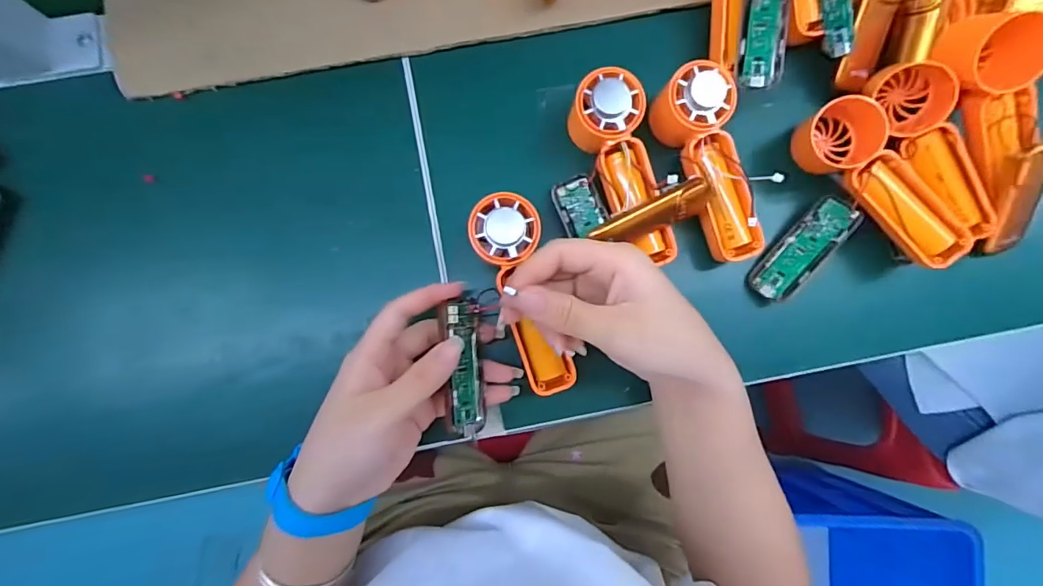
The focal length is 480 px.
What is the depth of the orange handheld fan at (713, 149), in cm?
32.4
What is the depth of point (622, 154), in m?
0.299
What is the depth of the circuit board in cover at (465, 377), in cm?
29.7
